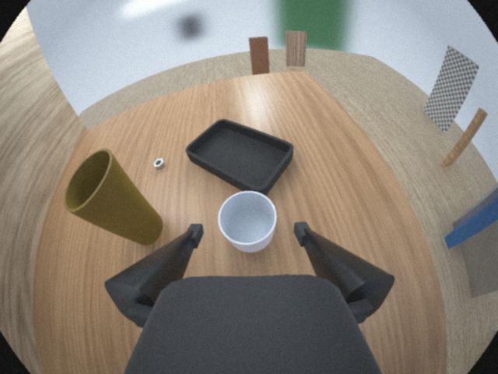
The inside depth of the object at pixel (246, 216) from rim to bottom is 3.4 centimetres.
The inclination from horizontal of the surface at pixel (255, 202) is 88°.
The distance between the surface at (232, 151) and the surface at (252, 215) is 10.5 centimetres.
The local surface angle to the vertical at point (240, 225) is 90°.
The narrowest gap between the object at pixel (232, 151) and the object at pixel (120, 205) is 8.6 centimetres.
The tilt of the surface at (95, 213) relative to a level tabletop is 85°.
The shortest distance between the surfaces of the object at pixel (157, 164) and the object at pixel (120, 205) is 7.1 centimetres.
